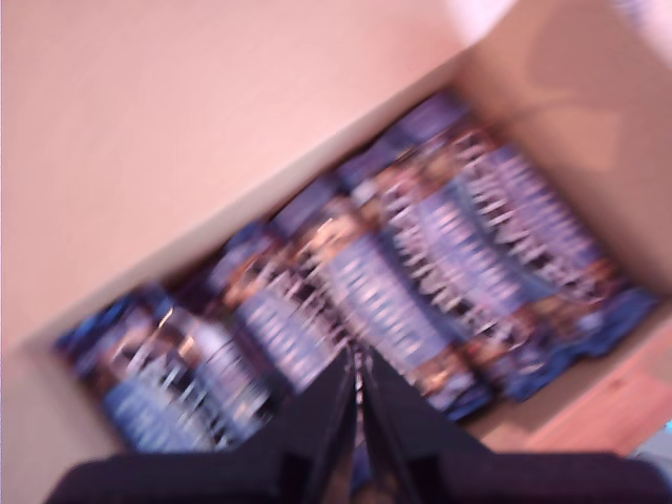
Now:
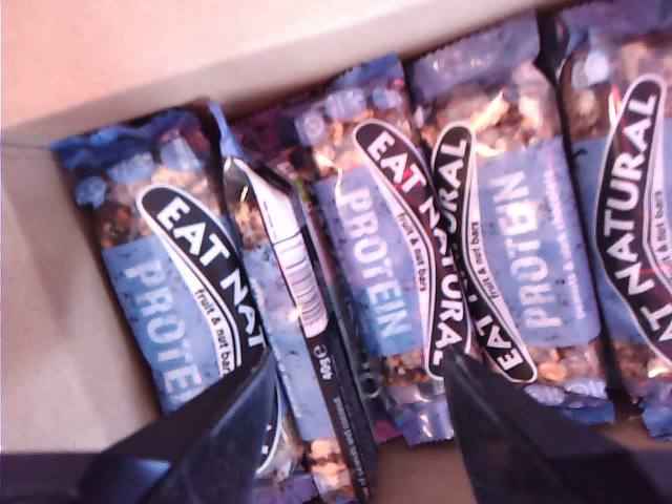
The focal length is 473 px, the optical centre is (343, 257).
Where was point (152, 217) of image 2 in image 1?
[128, 365]
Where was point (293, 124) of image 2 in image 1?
[210, 279]
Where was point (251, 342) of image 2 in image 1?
[215, 429]
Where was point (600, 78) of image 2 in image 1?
[375, 193]
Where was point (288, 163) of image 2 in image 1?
[213, 304]
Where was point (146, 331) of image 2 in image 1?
[141, 446]
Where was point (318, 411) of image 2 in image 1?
hidden
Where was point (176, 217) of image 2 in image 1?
[144, 360]
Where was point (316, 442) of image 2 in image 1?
hidden
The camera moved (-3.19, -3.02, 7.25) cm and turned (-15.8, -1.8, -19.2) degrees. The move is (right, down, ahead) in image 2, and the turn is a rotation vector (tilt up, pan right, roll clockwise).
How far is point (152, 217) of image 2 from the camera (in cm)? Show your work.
In image 1: (128, 365)
Lens distortion: small
With the camera's turn undone = (128, 365) rotated by (15.8, 1.8, 19.2) degrees = (145, 162)
Disparity in y = 162 − 217 = -55 px
Pixels from centre = 162 − 257 = -95 px
Depth = (focal length × move down − pixels from centre × move ahead) / disparity = (473 × (-3.02) − (-95) × 7.25) / (-55) = (-1428.46 − (-688.75)) / (-55) = -739.71 / (-55) = 13.4 cm
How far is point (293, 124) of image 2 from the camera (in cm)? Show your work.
In image 1: (210, 279)
Lens distortion: small
With the camera's turn undone = (210, 279) rotated by (15.8, 1.8, 19.2) degrees = (243, 105)
Disparity in x = 243 − 293 = -50 px
Pixels from centre = 243 − 343 = -100 px
Depth = (focal length × move right − pixels from centre × move ahead) / disparity = (473 × (-3.19) − (-100) × 7.25) / (-50) = (-1508.87 − (-725)) / (-50) = -783.87 / (-50) = 15.7 cm
